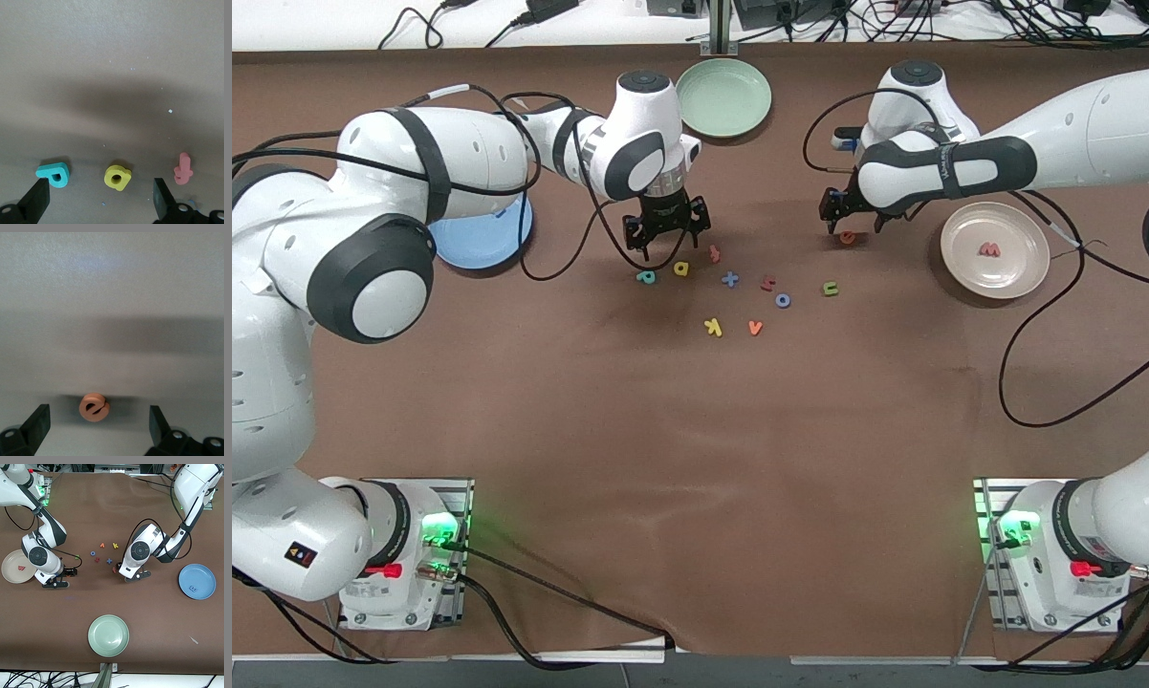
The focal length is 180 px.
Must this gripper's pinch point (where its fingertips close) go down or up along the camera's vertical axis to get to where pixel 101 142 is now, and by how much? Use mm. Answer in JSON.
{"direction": "up", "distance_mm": 33}

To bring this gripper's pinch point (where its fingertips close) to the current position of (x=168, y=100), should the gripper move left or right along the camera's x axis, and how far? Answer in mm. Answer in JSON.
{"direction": "right", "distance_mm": 62}

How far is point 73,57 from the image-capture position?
15.6cm

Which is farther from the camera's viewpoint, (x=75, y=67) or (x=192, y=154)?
(x=192, y=154)

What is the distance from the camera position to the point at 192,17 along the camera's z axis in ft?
0.47

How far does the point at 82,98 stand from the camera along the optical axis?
0.17 meters

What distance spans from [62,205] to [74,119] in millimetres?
111

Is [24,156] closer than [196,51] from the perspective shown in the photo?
No

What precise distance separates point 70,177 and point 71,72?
0.11 metres

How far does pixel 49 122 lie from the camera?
0.17 meters

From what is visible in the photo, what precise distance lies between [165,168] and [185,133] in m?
0.04

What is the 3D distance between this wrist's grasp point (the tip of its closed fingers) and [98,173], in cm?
3.1

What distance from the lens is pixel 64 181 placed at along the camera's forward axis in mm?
189

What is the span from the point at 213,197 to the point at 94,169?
0.452ft

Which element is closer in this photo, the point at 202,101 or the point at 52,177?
the point at 202,101

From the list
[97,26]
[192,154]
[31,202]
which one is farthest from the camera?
[192,154]

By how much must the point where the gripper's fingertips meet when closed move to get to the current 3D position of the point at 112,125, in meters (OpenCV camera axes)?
(0.010, -0.051, 0.012)

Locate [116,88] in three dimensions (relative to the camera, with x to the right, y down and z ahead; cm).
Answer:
(0.4, -2.1, 16.4)

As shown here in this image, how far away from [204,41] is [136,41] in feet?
0.19

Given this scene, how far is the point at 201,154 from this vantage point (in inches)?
7.24

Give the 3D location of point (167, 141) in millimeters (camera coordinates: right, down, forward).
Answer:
(56, 30, 180)

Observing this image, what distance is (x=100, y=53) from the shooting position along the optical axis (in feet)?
0.51

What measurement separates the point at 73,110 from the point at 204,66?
0.406ft

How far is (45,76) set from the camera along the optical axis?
0.16m

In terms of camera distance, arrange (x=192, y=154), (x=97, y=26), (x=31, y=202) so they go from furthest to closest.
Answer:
(x=192, y=154), (x=97, y=26), (x=31, y=202)

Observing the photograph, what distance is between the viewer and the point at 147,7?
14.3 centimetres

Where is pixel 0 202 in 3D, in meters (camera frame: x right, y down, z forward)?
(-0.130, 0.106, 0.209)
